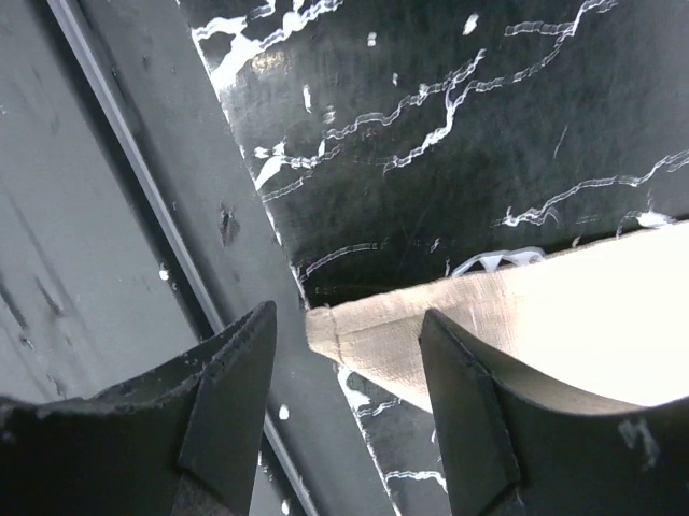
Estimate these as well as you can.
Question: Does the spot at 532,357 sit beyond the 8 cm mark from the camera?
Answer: yes

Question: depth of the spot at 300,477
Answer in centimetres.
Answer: That's 17.8 cm.

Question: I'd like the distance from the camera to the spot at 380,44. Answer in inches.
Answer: 5.1 in or so.

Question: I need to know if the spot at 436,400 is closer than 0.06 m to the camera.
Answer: no

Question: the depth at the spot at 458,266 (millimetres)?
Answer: Depth: 148 mm.

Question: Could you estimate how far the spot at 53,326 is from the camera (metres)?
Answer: It's 0.159 m away.

